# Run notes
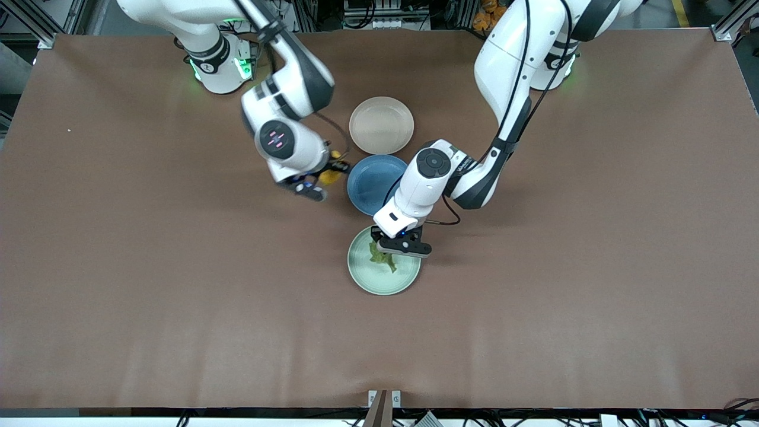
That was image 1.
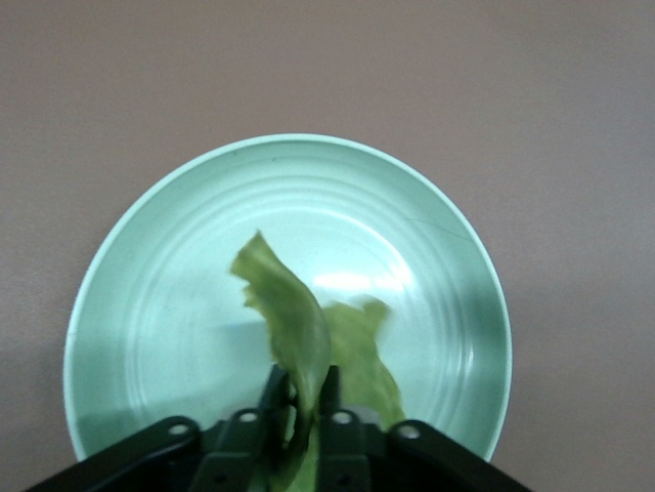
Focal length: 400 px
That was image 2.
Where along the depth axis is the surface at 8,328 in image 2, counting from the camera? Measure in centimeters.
That's 16.9 centimeters.

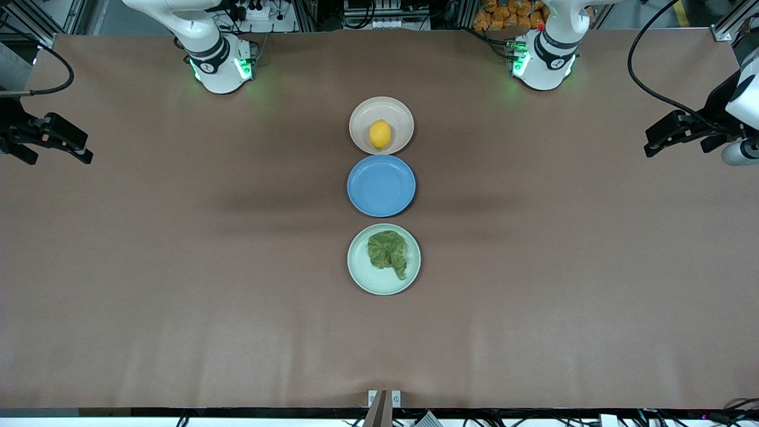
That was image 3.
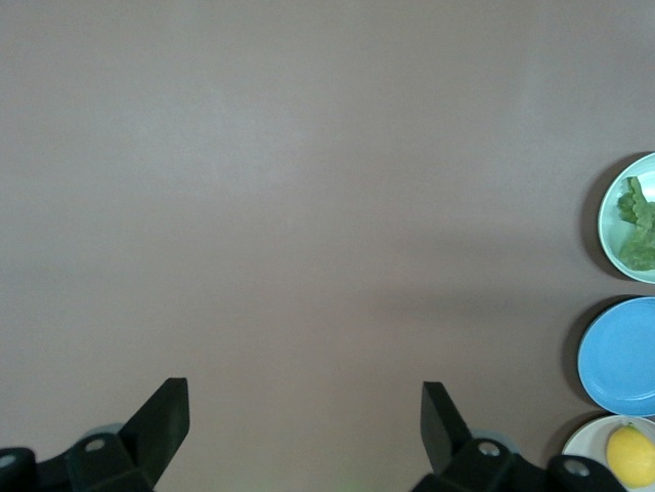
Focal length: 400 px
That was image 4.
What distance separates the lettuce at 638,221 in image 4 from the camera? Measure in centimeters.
Close to 59.5 centimeters.

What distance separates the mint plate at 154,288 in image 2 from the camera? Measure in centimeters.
17.8 centimeters.

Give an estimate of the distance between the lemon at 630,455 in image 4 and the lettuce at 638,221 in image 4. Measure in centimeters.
Just about 37.6 centimeters.

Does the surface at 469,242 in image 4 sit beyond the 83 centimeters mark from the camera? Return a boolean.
False

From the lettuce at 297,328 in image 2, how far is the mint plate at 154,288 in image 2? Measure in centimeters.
I get 6.8 centimeters.

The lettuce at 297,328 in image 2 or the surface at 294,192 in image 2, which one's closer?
The lettuce at 297,328 in image 2, by the look of it.

